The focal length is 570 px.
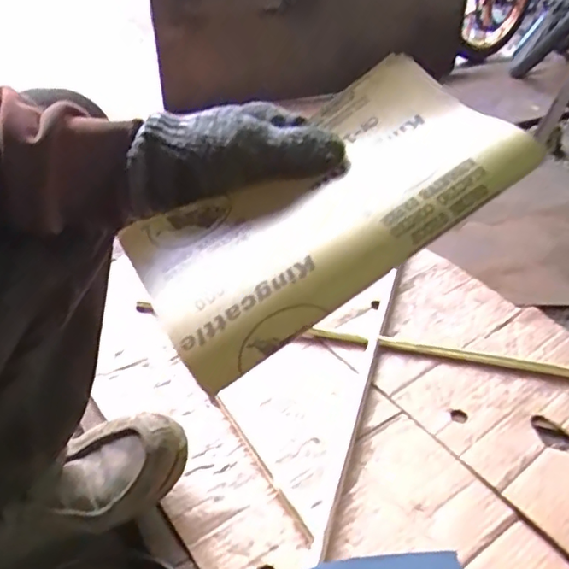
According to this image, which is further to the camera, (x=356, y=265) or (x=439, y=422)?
(x=439, y=422)

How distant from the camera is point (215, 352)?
312 millimetres

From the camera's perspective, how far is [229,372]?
0.314 metres

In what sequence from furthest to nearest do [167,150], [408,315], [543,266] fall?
[543,266] > [408,315] > [167,150]

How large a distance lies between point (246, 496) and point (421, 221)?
43.7 centimetres

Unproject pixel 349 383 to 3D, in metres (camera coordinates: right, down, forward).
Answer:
(0.087, 0.132, 0.762)

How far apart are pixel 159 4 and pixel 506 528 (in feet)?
4.608

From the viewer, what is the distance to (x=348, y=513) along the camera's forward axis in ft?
2.031

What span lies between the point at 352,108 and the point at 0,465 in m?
0.424

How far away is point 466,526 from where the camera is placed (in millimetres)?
620

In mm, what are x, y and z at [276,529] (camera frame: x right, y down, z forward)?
(-9, 262, 608)

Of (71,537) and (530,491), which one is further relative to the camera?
(530,491)

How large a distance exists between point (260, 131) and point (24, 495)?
39.4 cm

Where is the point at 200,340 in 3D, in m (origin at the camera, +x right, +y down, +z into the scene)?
(-0.047, 0.031, 0.314)

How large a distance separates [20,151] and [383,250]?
9.25 inches

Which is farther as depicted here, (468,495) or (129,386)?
(129,386)

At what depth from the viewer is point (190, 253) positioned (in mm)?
357

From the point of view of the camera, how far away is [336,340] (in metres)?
0.809

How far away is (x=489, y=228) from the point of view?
3.349 feet

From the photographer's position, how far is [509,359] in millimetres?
800

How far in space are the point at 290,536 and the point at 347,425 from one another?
162mm

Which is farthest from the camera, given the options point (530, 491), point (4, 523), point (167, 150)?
point (530, 491)

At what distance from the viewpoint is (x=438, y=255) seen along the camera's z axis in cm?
99.3
